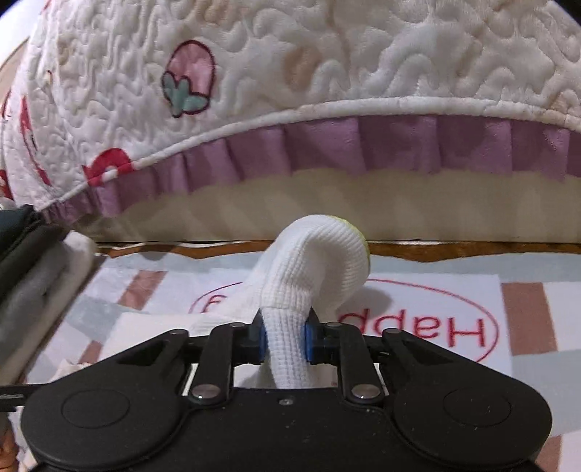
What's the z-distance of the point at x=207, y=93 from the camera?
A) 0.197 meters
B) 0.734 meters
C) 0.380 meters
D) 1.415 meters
A)
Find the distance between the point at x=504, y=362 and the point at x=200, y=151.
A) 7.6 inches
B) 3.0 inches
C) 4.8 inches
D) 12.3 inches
D)
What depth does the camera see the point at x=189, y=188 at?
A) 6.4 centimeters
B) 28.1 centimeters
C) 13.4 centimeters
B)
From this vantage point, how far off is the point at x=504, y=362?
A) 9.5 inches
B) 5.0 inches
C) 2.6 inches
B)
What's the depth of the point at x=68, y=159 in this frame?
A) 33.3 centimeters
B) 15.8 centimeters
A)
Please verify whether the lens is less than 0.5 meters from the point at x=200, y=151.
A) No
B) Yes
B)
